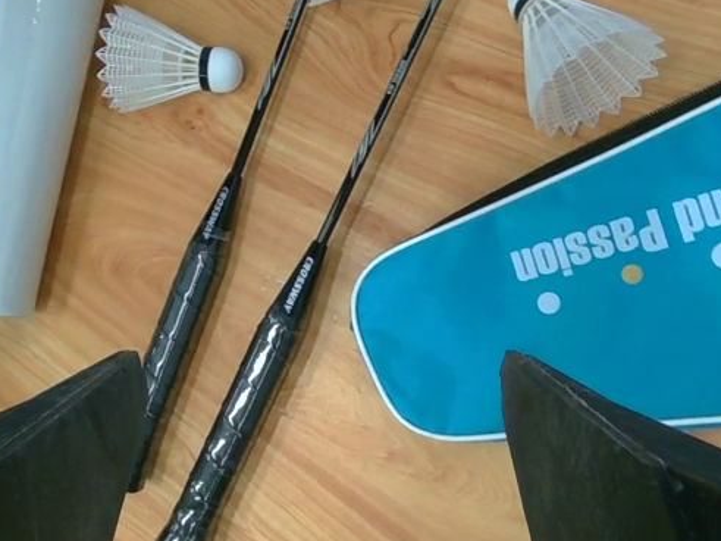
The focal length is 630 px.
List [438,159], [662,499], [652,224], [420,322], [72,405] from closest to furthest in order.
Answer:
[662,499], [72,405], [652,224], [420,322], [438,159]

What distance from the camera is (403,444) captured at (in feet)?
1.130

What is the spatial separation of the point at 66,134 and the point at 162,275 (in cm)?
10.8

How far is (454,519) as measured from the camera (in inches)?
13.11

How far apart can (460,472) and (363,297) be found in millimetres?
106

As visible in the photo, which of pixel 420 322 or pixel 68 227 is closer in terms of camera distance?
pixel 420 322

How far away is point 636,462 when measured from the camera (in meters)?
0.084

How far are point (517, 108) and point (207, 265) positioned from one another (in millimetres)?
194

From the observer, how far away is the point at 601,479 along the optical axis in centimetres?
9.4

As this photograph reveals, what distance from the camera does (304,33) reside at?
1.252 feet

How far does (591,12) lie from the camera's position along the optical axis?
0.954 feet

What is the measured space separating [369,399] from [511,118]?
170 millimetres

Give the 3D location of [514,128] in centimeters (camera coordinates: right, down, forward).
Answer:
(8.1, -7.5, 34.0)

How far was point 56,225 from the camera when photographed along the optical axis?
43.1 centimetres

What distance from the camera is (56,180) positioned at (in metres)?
0.395

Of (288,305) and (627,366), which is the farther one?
(288,305)

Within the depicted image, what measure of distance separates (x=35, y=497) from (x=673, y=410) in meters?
0.277

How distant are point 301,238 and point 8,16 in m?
0.228

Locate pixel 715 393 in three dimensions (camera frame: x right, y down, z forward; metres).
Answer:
(0.156, 0.054, 0.284)

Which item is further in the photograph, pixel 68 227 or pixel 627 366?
pixel 68 227

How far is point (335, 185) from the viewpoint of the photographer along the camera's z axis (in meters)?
0.368

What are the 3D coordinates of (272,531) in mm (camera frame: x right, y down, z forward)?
(-52, 154, 364)

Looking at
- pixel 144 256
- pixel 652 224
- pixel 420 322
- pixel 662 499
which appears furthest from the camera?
pixel 144 256
